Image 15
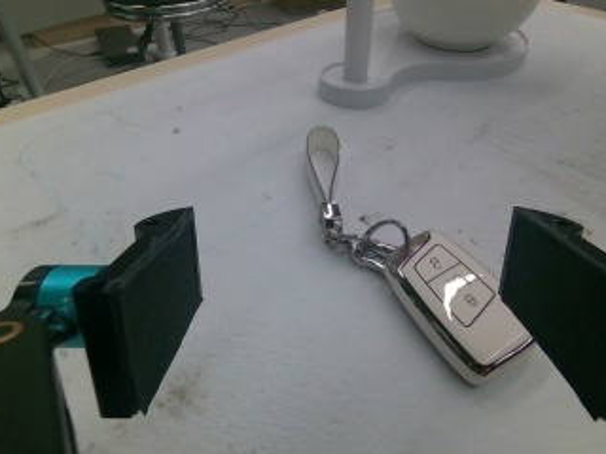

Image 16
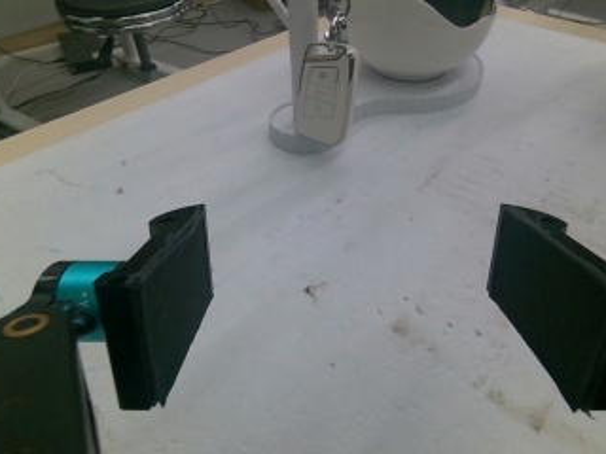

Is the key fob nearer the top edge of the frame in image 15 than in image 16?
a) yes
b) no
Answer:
b
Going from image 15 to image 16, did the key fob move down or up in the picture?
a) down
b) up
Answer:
b
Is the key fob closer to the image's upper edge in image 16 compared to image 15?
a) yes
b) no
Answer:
a
